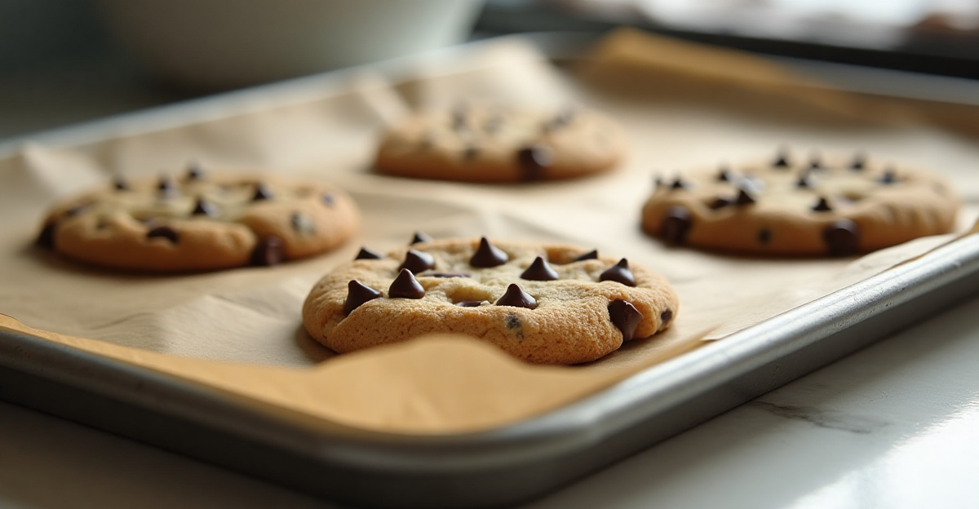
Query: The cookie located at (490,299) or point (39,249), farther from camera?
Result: Point (39,249).
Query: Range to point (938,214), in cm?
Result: 43 centimetres.
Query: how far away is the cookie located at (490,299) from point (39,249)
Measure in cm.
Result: 15 centimetres.
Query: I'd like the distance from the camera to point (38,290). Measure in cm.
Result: 41 centimetres.
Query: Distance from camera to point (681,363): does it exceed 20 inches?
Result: No.
